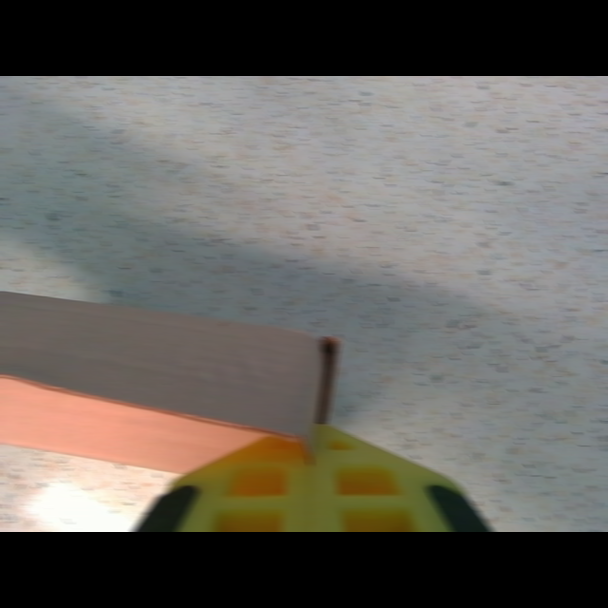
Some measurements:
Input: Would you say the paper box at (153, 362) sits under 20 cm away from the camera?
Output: yes
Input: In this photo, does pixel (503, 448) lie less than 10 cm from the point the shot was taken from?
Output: no
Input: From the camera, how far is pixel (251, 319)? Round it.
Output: I'd say 21 cm.
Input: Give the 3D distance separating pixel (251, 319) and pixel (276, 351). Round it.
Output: They're about 11 cm apart.
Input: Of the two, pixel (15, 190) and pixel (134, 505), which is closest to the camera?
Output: Pixel (134, 505) is closest.
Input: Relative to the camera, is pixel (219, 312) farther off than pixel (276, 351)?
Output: yes
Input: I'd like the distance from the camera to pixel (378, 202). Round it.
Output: That's 23 cm.
